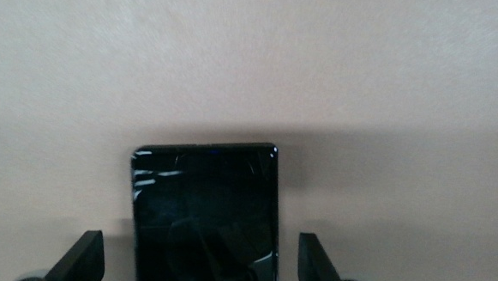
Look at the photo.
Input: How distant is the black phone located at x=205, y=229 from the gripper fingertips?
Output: 0.014 m.
